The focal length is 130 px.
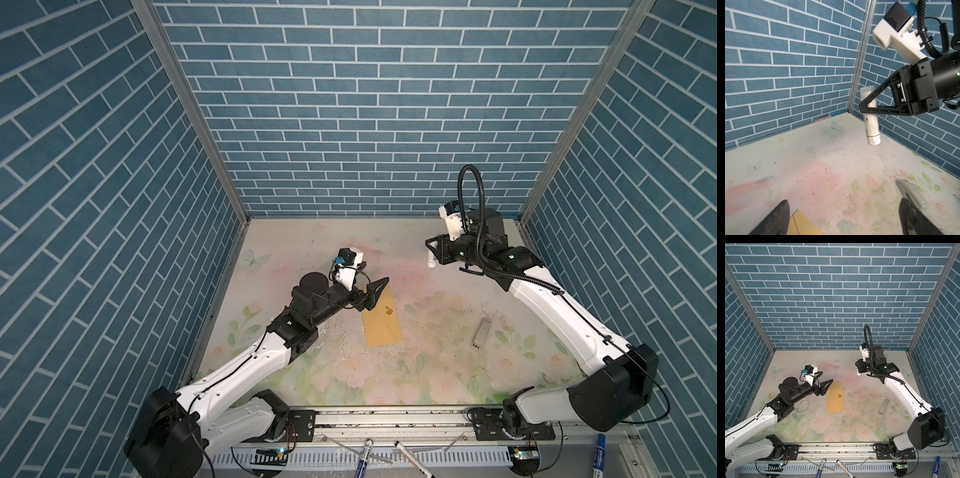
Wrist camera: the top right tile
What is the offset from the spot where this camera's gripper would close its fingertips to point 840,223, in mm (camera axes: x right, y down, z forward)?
(-5, 197, 228)

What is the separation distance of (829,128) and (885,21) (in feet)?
1.73

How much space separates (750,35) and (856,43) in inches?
19.62

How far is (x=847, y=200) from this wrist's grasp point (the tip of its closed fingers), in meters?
0.33

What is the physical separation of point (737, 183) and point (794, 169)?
15.3 centimetres

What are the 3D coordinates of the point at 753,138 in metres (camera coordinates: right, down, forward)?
(-0.366, 0.084, 0.537)

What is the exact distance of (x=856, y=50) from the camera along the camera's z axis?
0.76 metres

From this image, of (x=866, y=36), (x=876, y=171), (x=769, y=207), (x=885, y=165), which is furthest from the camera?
(x=866, y=36)

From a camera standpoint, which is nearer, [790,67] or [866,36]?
[790,67]

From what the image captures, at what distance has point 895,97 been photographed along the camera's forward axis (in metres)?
0.21

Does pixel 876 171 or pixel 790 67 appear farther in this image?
pixel 790 67

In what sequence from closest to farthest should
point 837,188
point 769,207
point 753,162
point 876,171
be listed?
1. point 769,207
2. point 837,188
3. point 753,162
4. point 876,171

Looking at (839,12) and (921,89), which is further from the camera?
(839,12)

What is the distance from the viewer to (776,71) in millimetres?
498

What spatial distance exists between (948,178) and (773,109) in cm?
77.3

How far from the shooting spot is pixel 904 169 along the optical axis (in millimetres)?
524

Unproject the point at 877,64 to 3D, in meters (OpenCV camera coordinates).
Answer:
(0.191, -0.262, 0.738)

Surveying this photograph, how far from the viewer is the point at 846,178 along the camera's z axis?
1.434 ft

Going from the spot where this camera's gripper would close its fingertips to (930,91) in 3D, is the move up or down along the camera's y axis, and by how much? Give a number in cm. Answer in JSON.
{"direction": "up", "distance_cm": 8.9}

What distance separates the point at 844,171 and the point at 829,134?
216mm

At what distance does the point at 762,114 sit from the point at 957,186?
0.82m

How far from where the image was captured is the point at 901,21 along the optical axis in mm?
195

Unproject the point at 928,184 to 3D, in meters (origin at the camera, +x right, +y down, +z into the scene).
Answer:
(0.327, 0.240, 0.479)

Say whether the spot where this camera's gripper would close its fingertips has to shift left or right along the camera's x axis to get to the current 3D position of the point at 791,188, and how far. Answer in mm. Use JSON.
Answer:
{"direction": "left", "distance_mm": 150}

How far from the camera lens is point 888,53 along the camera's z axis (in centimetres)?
68.6

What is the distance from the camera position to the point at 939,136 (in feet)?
1.99

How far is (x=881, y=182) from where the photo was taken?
1.471 feet
